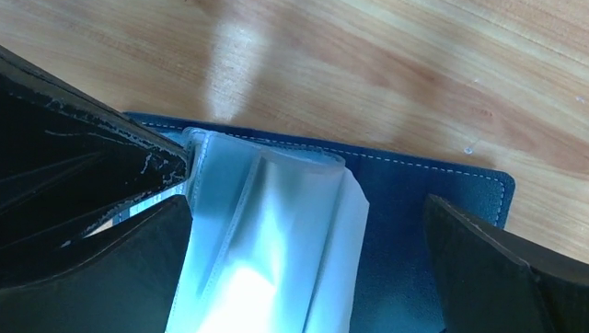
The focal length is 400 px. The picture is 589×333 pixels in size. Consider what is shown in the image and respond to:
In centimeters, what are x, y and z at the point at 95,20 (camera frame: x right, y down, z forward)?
(-7.8, -5.7, 15.5)

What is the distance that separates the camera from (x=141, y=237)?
108 mm

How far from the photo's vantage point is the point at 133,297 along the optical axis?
0.104m

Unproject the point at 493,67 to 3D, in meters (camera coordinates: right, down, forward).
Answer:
(0.076, -0.037, 0.146)

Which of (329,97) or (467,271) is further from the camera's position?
(329,97)

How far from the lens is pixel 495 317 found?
0.091 m

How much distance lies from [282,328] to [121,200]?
0.072m

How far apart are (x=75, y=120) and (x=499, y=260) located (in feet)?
0.367

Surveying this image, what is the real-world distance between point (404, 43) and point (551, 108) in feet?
0.205

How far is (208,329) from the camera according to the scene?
0.145m

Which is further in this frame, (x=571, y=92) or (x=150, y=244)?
(x=571, y=92)

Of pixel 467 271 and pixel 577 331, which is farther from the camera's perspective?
pixel 467 271

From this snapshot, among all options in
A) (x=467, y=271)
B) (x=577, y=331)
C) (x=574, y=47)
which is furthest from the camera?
(x=574, y=47)

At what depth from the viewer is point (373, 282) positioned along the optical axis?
0.171m

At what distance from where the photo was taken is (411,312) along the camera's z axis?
6.81 inches

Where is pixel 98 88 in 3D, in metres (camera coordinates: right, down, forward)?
(-0.080, -0.032, 0.163)

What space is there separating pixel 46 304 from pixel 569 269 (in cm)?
10.0

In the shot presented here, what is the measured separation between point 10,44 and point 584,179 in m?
0.238

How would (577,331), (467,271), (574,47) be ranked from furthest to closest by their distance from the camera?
(574,47) → (467,271) → (577,331)

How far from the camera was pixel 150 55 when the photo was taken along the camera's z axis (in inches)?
6.18

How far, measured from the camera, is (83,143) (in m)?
0.112

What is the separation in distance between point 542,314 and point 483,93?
0.098 metres

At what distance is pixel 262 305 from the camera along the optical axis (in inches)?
5.57
